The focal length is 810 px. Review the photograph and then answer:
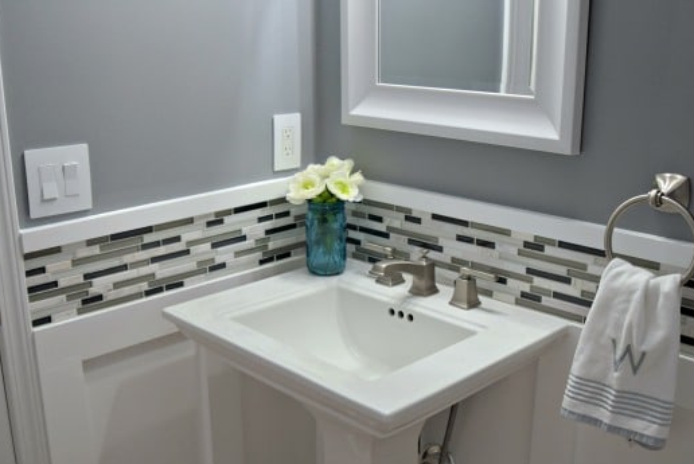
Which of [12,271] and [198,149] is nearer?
[12,271]

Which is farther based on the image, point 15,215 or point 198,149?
point 198,149

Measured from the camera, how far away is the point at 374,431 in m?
1.24

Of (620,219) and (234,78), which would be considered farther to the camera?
(234,78)

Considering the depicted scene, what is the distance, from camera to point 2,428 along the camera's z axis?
1.49m

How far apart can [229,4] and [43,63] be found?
431 millimetres

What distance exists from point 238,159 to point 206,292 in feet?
0.98

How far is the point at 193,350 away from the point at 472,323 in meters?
0.62

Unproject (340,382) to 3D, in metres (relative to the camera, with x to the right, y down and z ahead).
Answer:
(-0.01, 0.24, 1.30)

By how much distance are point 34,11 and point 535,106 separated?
904 mm

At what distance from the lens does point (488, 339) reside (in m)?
1.48

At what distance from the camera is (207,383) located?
1.79 meters

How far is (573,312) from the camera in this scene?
5.01 feet

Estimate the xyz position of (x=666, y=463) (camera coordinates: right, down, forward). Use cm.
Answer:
(55, 40, 142)

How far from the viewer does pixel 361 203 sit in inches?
74.1

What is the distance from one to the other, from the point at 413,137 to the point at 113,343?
0.76 metres

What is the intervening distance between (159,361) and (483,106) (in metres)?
0.85

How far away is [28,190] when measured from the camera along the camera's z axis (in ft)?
4.73

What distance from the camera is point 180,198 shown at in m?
1.68

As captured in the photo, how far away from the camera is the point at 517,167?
1.57 metres

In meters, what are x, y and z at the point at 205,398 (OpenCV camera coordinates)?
(-0.32, 0.38, 1.80)
